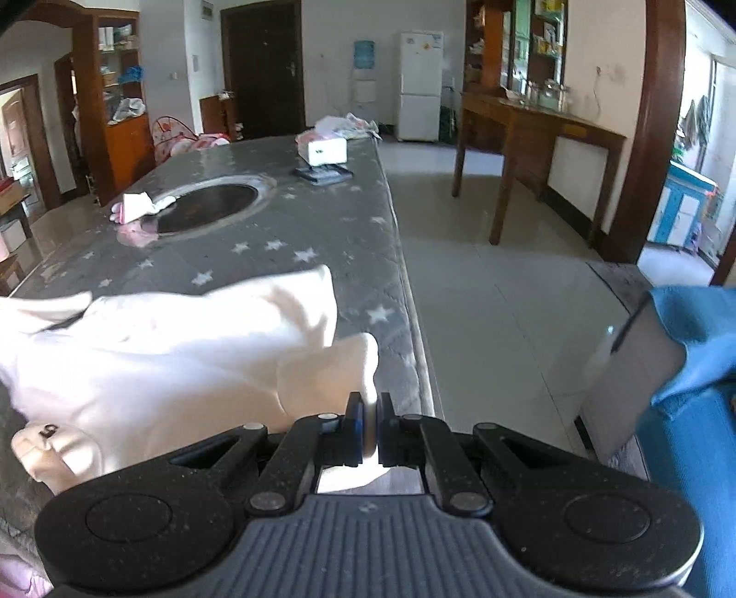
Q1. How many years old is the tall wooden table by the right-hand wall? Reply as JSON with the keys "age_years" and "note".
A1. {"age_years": null, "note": "The table's age can't be told from the photo."}

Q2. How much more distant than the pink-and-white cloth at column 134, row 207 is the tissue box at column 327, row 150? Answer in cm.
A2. The difference in camera distance, the tissue box at column 327, row 150 minus the pink-and-white cloth at column 134, row 207, is 15.0 cm.

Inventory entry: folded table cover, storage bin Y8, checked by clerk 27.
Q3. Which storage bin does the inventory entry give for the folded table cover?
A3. The folded table cover is listed in storage bin Y8.

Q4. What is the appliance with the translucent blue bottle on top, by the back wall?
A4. A water dispenser

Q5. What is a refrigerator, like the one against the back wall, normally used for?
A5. Keeping food and drinks cold

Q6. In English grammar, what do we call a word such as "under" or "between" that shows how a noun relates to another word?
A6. A preposition

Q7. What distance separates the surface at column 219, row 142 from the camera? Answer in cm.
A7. The camera is separated from the surface at column 219, row 142 by 251.2 cm.

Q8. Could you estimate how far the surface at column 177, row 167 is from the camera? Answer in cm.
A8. The surface at column 177, row 167 sits 81.1 cm from the camera.

